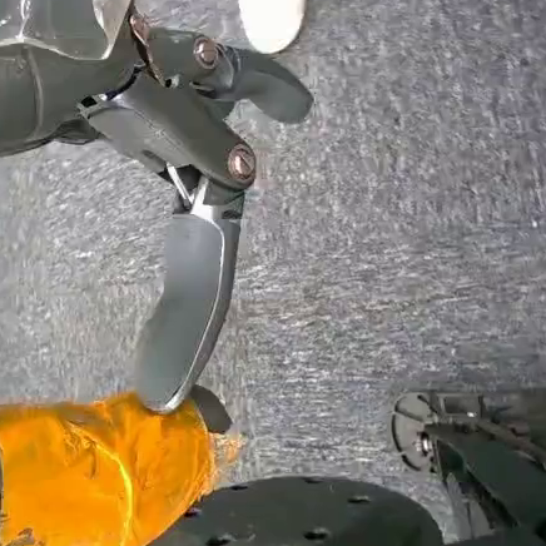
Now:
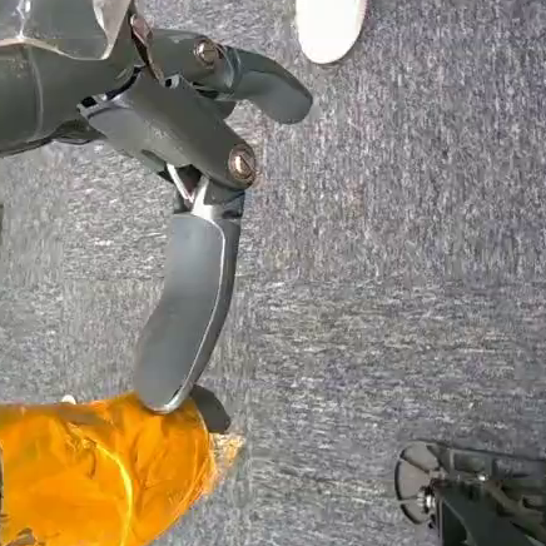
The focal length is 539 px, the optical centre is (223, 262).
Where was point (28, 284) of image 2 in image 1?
[14, 307]
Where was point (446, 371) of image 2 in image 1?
[426, 323]
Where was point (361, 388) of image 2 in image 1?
[349, 353]
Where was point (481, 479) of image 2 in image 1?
[471, 415]
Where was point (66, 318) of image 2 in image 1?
[57, 334]
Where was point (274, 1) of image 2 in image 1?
[219, 1]
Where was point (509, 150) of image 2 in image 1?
[454, 110]
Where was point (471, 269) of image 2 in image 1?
[436, 225]
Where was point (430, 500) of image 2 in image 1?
[427, 443]
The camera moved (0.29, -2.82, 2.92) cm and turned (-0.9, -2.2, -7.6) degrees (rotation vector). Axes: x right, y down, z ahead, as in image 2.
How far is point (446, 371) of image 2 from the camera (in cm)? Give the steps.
In image 1: (426, 323)
Lens distortion: small
Without the rotation = (426, 323) rotated by (0.9, 2.2, 7.6) degrees = (440, 343)
Shift in y = 343 - 371 = -28 px
Pixels from centre = 343 - 262 = 81 px
Depth = (focal length * move down - pixels from centre * move ahead) / shift = (539 * (-2.82) - 81 * 2.92) / (-28) = (-1519.98 - 236.52) / (-28) = -1756.5 / (-28) = 62.7 cm
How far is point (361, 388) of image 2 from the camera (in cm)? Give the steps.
In image 1: (349, 353)
Lens distortion: small
Without the rotation = (349, 353) rotated by (0.9, 2.2, 7.6) degrees = (358, 362)
Shift in y = 362 - 388 = -26 px
Pixels from centre = 362 - 262 = 100 px
Depth = (focal length * move down - pixels from centre * move ahead) / shift = (539 * (-2.82) - 100 * 2.92) / (-26) = (-1519.98 - 292) / (-26) = -1811.98 / (-26) = 69.7 cm
